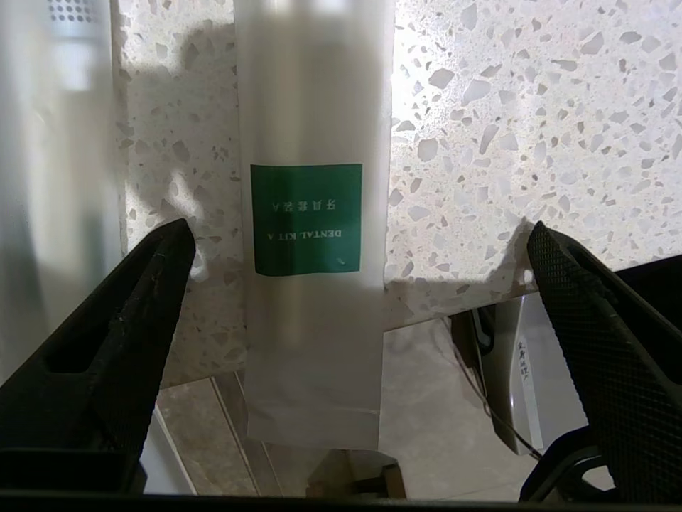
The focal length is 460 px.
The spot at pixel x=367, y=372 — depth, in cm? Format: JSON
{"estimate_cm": 13.4}
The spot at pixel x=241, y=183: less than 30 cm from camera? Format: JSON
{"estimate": true}
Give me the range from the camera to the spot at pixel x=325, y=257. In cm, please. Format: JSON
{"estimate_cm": 11.8}
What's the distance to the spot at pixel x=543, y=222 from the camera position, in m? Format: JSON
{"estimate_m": 0.130}
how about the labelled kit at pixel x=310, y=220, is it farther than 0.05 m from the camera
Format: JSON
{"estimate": true}
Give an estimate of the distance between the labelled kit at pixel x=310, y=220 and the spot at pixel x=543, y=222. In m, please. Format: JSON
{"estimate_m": 0.066}
